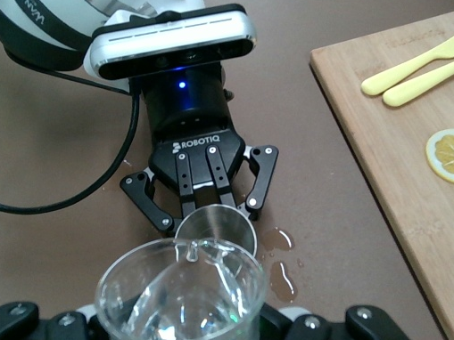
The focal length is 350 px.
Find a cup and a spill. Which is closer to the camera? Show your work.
Cup: pixel (177, 311), depth ≈ 13.3 cm
Spill: pixel (282, 286), depth ≈ 30.6 cm
Compare the depths: 13.3 < 30.6
Answer: cup
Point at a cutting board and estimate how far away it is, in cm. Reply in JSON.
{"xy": [449, 226], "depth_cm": 28.9}
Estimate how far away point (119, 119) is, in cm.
43.3
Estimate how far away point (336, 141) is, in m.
0.368
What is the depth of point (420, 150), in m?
0.327
